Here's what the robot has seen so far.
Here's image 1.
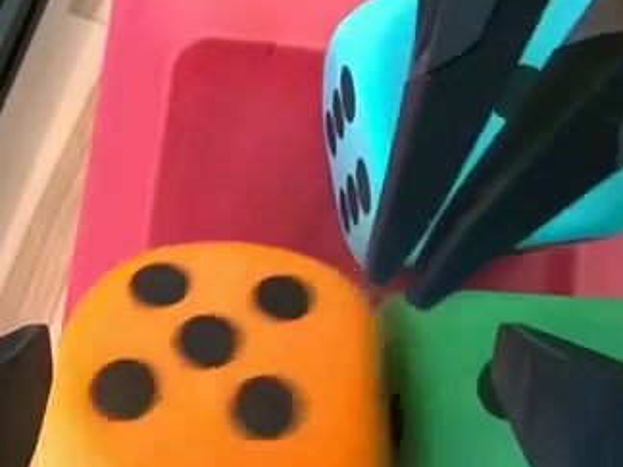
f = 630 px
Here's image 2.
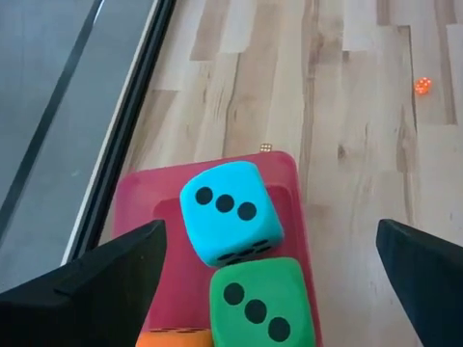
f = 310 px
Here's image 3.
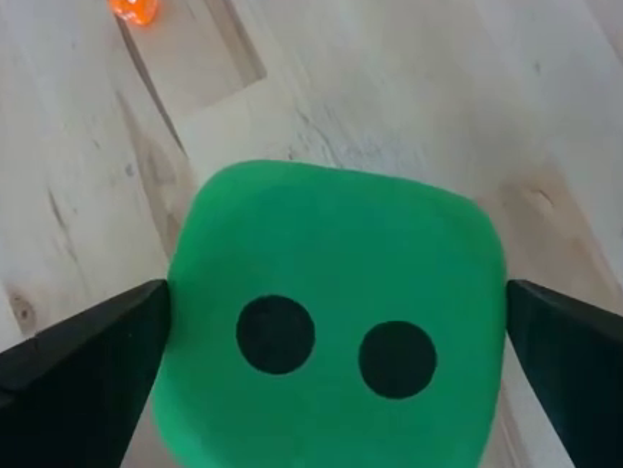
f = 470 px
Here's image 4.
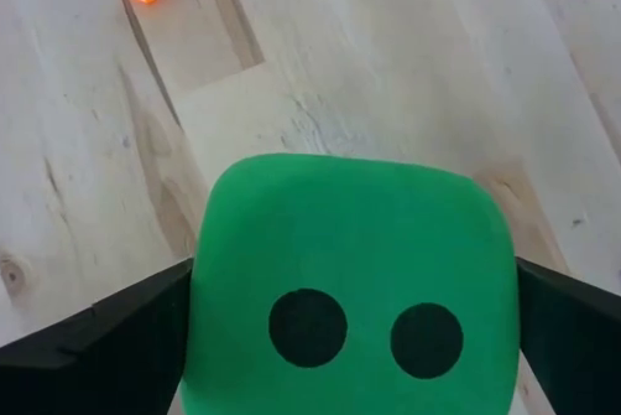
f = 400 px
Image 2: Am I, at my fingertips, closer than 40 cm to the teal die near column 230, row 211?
Yes
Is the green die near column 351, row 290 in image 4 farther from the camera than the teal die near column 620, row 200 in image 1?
No
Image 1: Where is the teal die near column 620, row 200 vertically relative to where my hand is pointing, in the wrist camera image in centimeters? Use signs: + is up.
+0.9
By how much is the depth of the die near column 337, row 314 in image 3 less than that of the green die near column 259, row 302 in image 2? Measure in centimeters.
13.9
